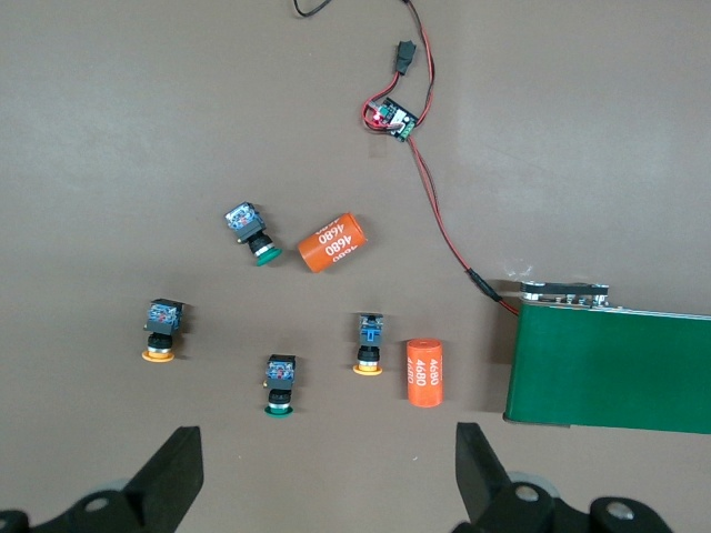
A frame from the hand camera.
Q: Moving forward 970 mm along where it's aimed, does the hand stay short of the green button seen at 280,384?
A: no
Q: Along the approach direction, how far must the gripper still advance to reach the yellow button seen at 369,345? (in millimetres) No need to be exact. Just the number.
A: 387
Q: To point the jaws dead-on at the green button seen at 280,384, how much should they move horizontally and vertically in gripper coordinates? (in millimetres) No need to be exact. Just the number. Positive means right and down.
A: [-94, 123]
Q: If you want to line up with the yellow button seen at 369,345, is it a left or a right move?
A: right
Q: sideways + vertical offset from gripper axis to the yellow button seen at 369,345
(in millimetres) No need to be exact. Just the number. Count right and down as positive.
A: [23, 68]
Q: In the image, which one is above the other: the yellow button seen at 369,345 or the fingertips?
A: the yellow button seen at 369,345
